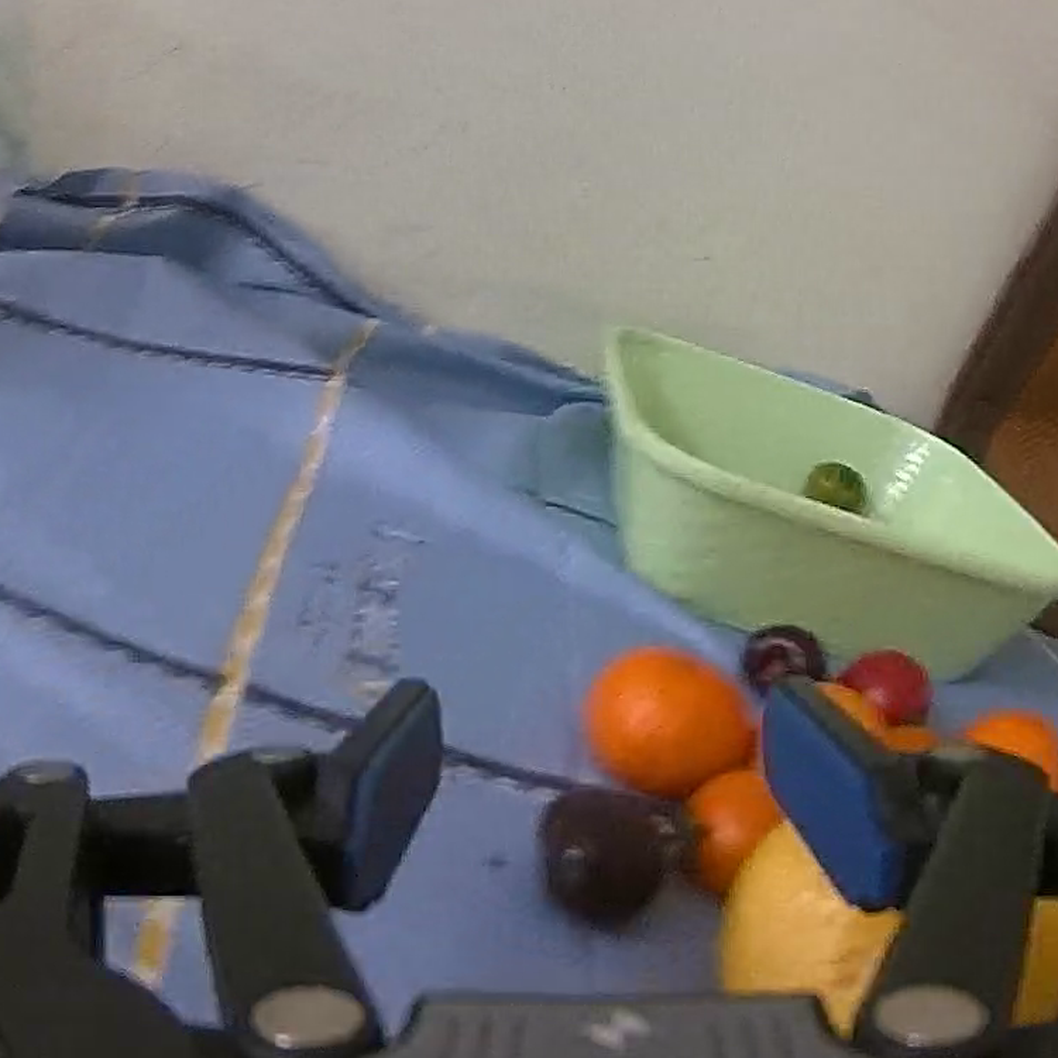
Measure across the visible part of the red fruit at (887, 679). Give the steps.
Physical size ≈ 2.7 cm
Opposite edges: (861, 656), (928, 716)
Size in the image = √((928 - 861)² + (716 - 656)²) = 90 px
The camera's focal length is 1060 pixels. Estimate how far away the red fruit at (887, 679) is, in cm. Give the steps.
Depth = focal length × physical size / size in the image = 1060 × 2.7 / 90 = 31.8 cm
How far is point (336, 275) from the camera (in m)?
0.442
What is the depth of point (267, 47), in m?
0.401
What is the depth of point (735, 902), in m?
0.187
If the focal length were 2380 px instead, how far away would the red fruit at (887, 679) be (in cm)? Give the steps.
Depth = focal length × physical size / size in the image = 2380 × 2.7 / 90 = 71.4 cm
